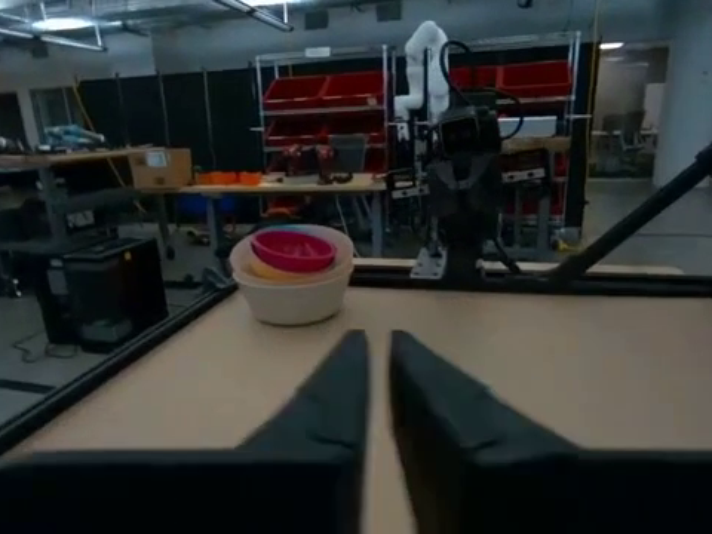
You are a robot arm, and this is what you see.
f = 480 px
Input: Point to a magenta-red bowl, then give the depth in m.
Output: 292,246, 0.67 m
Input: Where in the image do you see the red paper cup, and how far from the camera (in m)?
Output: red paper cup not visible
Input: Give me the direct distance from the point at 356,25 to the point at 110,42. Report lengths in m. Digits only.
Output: 2.53
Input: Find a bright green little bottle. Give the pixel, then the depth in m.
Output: not in the image
